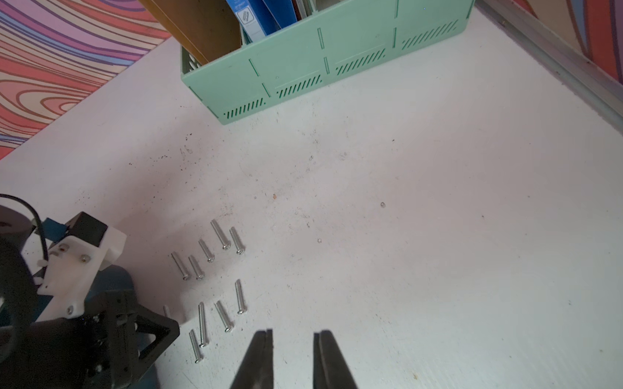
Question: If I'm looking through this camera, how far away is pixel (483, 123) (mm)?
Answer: roughly 285 millimeters

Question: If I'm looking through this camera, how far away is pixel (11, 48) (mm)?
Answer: roughly 409 millimeters

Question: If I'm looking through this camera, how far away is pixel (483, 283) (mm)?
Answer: roughly 236 millimeters

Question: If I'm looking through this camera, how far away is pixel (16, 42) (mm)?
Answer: roughly 406 millimeters

